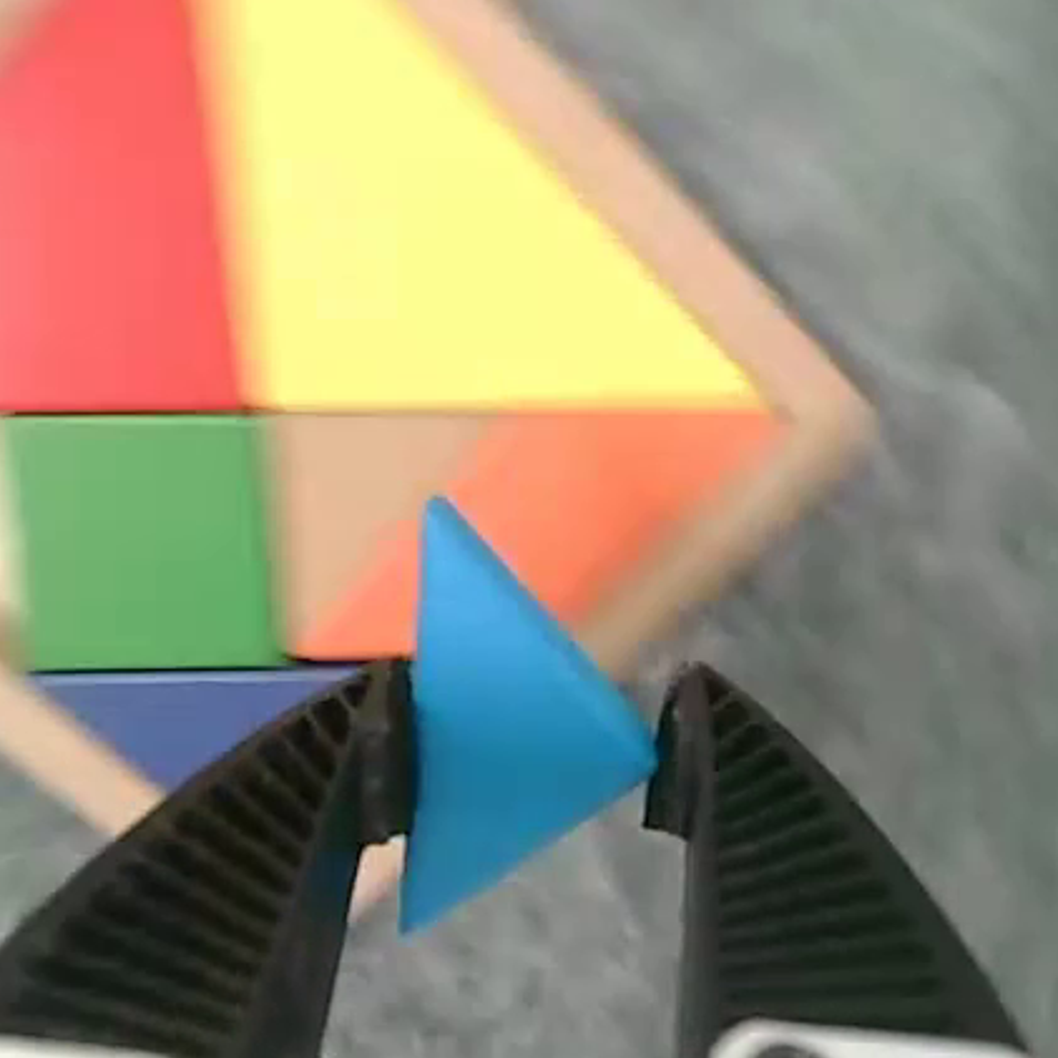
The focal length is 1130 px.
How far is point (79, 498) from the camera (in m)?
0.16
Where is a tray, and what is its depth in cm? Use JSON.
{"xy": [818, 433], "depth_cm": 16.5}
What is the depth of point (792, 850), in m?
0.10
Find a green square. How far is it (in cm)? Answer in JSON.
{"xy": [144, 539], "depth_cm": 15.9}
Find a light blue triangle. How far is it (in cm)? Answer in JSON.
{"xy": [516, 732], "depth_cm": 12.3}
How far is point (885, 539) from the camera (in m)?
0.17
